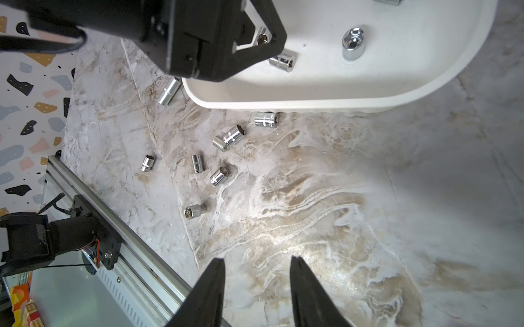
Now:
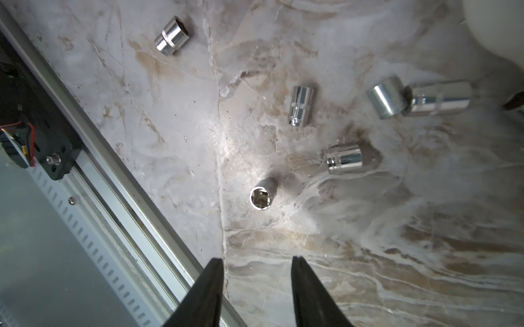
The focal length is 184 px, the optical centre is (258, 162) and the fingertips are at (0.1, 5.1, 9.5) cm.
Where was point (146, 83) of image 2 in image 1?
[143, 188]
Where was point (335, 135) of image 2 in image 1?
[217, 167]
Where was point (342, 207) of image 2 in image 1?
[235, 200]
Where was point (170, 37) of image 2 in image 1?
[146, 163]
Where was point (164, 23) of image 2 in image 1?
[143, 159]
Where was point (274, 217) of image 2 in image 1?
[211, 226]
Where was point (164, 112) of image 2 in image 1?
[153, 198]
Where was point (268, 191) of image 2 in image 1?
[198, 210]
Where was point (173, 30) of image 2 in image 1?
[146, 160]
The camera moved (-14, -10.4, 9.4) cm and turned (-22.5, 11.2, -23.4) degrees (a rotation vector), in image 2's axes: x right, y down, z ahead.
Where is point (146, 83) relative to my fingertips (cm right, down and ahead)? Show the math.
Match in image 1: (143, 188)
Lens distortion: small
Without the rotation = (143, 188) rotated by (22.5, -11.2, 23.4) degrees = (88, 44)
Parallax in x = 88 - 146 = -58 px
Pixels from centre = 88 - 258 = -170 px
Depth = (focal length * move right - pixels from centre * move ahead) / parallax = (184 * (-14) - (-170) * 9.4) / (-58) = (-2576 - (-1598)) / (-58) = -978 / (-58) = 16.9 cm
Right of the camera ≈ -10.3 cm
Down from the camera ≈ -6.8 cm
From the fingertips = (right, down, depth) - fingertips = (-10.3, -6.8, 16.9) - (0.1, 5.1, 9.5) = (-10.4, -11.9, 7.4) cm
If I closed now, would that point be between the fingertips? no
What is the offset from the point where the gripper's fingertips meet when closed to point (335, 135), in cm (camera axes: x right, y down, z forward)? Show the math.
Match in image 1: (217, 167)
Lens distortion: small
Without the rotation = (217, 167) rotated by (22.5, -11.2, 23.4) degrees = (190, 63)
Parallax in x = 190 - 335 = -145 px
Pixels from centre = 190 - 258 = -68 px
Depth = (focal length * move right - pixels from centre * move ahead) / parallax = (184 * (-14) - (-68) * 9.4) / (-145) = (-2576 - (-639.2)) / (-145) = -1936.8 / (-145) = 13.4 cm
Right of the camera = (x - centre x) * depth / focal length = (335 - 258) * 13.4 / 184 = 5.6 cm
Down from the camera = (y - centre y) * depth / focal length = (135 - 162) * 13.4 / 184 = -2.0 cm
From the fingertips = (right, down, depth) - fingertips = (5.6, -2.0, 13.4) - (0.1, 5.1, 9.5) = (5.5, -7.1, 3.9) cm
If I closed now, would that point be between the fingertips? no
